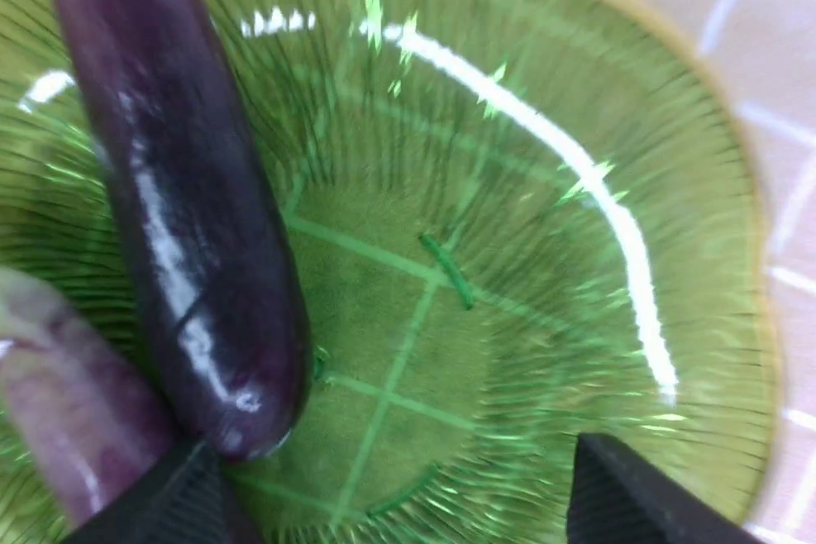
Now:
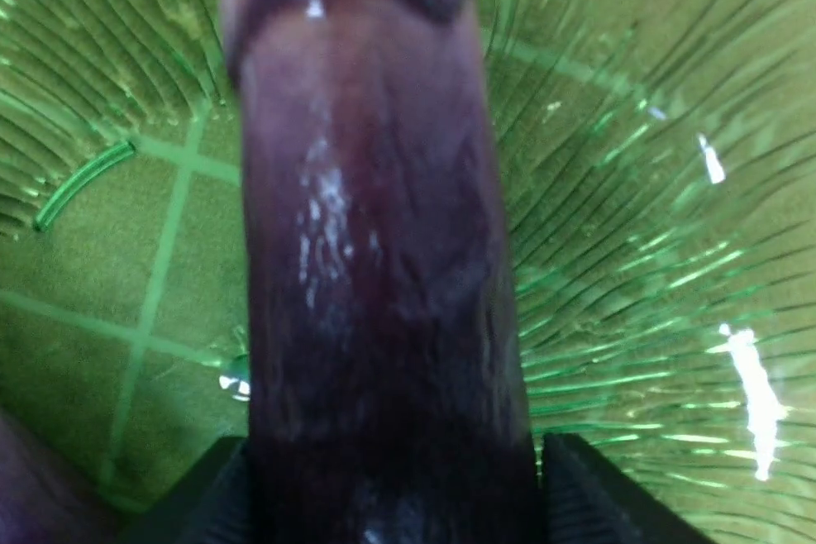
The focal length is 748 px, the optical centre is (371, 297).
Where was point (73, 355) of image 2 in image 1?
hidden
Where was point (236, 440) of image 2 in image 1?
on the gripper
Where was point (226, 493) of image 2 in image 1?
on the gripper
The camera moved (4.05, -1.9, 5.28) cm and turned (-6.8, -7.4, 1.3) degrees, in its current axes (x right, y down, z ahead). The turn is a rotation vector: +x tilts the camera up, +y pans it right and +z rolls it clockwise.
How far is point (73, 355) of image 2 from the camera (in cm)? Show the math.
In image 1: hidden, so can't triangulate
Estimated depth ~ 14.9 cm
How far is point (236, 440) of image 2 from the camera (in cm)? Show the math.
In image 1: it moves with the camera, so can't triangulate
Estimated depth ~ 11.4 cm
